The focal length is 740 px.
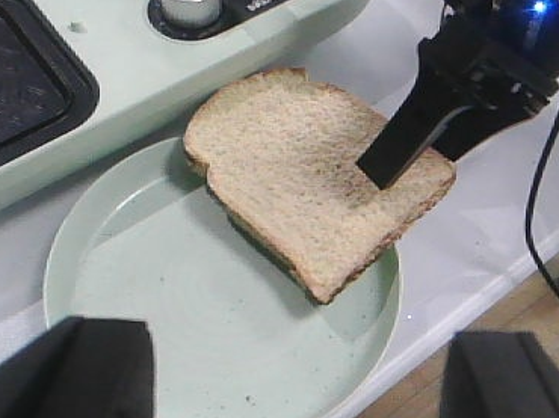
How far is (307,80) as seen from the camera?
449mm

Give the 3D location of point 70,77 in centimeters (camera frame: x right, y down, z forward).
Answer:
(-11.4, -7.2, 41.0)

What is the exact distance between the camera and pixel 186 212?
0.430 m

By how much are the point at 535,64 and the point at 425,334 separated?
154mm

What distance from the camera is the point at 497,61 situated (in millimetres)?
319

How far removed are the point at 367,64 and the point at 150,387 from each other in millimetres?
416

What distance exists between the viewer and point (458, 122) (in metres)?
0.391

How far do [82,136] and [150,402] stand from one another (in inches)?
11.77

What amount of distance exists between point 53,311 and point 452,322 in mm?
210

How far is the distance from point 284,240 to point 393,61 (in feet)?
0.594

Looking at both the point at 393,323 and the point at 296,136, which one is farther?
the point at 296,136

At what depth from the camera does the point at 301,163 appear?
41.7 cm

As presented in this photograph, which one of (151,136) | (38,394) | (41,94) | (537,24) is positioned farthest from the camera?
(151,136)

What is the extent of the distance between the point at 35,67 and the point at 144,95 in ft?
0.212

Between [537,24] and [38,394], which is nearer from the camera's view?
[38,394]

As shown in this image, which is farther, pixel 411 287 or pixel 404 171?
pixel 411 287

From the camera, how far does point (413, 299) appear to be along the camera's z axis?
1.340ft

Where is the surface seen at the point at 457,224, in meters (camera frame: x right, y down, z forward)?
(0.105, 0.009, 0.434)

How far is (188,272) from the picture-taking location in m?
0.409

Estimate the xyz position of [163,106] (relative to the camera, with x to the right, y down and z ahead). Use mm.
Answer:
(-65, -58, 419)

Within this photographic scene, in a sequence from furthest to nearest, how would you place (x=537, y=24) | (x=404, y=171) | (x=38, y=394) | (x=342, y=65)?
(x=342, y=65) > (x=404, y=171) > (x=537, y=24) > (x=38, y=394)

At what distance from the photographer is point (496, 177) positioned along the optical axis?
17.79 inches

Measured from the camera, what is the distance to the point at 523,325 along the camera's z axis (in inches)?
48.34
